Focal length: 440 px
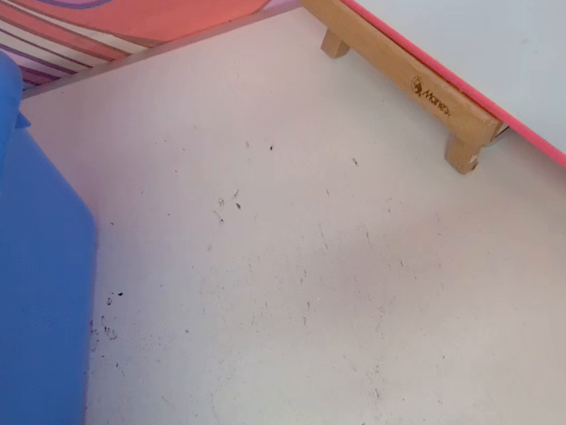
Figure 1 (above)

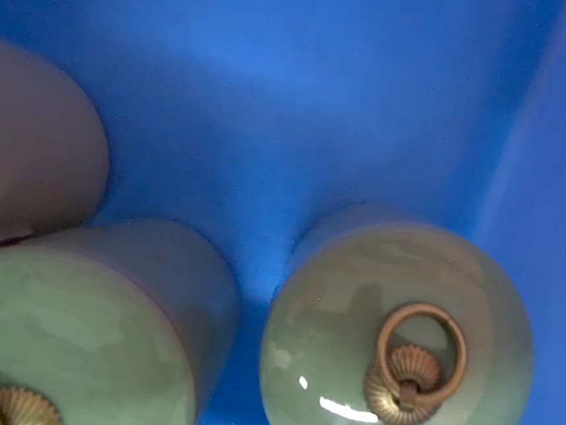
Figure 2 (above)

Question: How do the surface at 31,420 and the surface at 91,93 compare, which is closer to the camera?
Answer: Looks like the surface at 31,420.

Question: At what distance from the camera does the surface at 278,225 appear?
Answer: It's 21 centimetres away.

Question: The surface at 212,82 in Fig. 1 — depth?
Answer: Maybe 43 centimetres.

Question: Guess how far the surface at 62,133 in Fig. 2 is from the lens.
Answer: Somewhere near 17 centimetres.

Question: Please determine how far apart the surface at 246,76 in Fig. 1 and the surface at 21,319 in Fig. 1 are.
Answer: Approximately 26 centimetres.

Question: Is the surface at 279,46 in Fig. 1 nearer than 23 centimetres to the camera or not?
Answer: no

